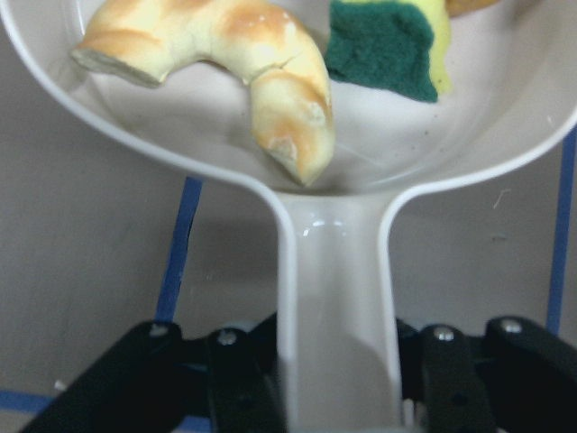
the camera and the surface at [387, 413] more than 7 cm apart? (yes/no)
yes
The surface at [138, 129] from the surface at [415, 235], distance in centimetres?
About 18.0 cm, straight-line.
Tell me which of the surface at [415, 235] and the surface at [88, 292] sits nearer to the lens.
The surface at [88, 292], it seems.
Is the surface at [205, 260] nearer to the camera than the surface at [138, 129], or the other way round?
That's the surface at [138, 129].
